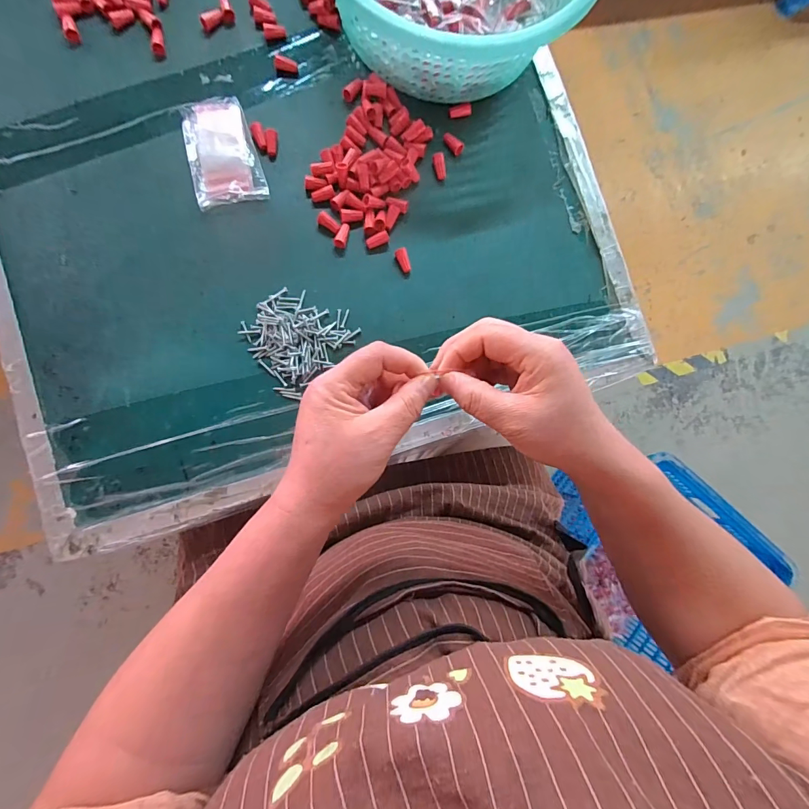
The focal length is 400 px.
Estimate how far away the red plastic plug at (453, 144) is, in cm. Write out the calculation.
Opposite edges: (443, 134), (462, 153)
Actual size ≈ 2.7 cm
Size in pixels = √((462 − 443)² + (153 − 134)²) = 27 px
Depth = focal length × actual size ÷ size in pixels = 400 × 2.7 ÷ 27 = 40.0 cm
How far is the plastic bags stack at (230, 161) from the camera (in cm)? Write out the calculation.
Opposite edges: (212, 99), (234, 203)
Actual size ≈ 10.3 cm
Size in pixels = √((234 − 212)² + (203 − 99)²) = 106 px
Depth = focal length × actual size ÷ size in pixels = 400 × 10.3 ÷ 106 = 38.9 cm
